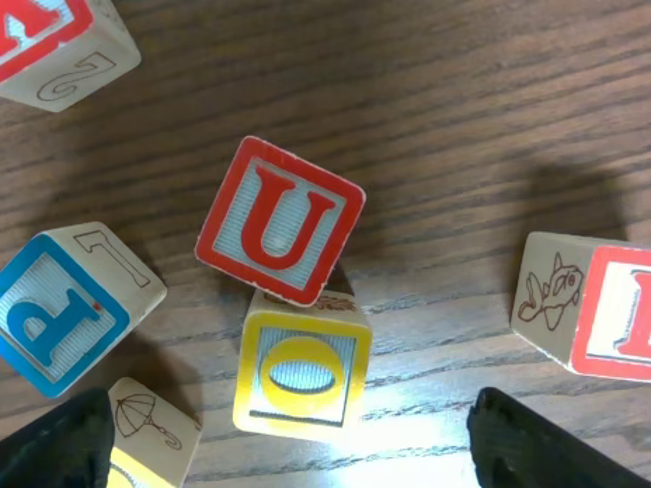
[request] Give the horizontal offset in the image from the fingertips to the block at pixel x=615, y=300. Measure in cm.
[reply] Right 7 centimetres
[request] How far must I push the gripper forward so the fingertips line up with the cube at pixel x=285, y=211 in cm?
[reply] Roughly 2 centimetres
[request] What translation, sideways and vertical only, points the jaws at the cube at pixel x=285, y=211 in cm?
[reply] Right 0 centimetres, then up 4 centimetres
